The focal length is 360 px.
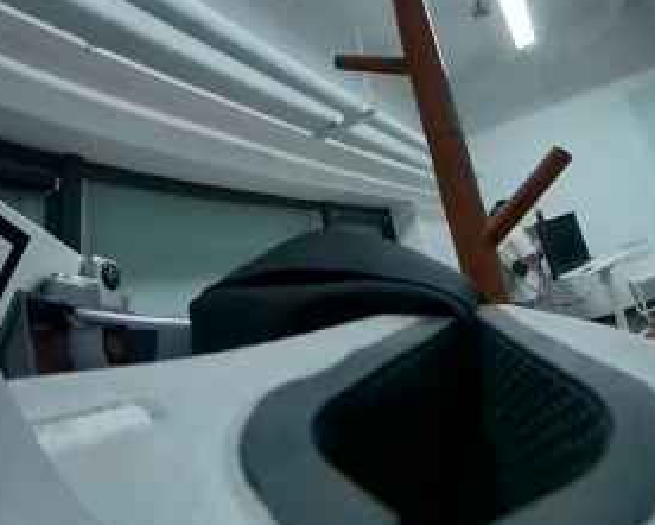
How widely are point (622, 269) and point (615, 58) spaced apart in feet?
8.02

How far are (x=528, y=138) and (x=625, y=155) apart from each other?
1135mm

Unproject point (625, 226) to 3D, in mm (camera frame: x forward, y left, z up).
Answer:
(2878, -2968, 157)

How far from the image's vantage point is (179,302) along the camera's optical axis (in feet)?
6.41

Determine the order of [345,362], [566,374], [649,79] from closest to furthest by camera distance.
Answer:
[566,374] < [345,362] < [649,79]

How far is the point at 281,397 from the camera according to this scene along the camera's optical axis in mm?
79

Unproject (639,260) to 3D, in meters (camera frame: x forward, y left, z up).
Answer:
(2.830, -3.061, -0.216)

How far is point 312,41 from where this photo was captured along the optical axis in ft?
7.98

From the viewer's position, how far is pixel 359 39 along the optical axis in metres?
2.85

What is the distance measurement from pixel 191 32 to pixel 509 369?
139.6 centimetres

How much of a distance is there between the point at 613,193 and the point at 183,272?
379.9 centimetres

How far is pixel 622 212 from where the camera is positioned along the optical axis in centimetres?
287.3

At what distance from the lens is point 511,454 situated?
9.8 cm

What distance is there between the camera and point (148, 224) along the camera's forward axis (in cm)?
186.5

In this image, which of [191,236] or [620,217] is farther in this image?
[620,217]

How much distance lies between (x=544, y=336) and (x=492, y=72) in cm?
458.4

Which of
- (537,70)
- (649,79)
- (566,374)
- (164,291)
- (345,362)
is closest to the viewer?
(566,374)

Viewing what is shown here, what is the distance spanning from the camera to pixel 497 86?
3.59 m

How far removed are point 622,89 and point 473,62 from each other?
1809mm

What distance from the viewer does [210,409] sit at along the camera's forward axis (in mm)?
73

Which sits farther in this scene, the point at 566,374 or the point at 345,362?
the point at 345,362

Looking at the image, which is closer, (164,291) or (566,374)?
(566,374)

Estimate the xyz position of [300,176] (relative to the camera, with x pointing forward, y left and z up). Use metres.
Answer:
(2.280, 0.183, 0.515)
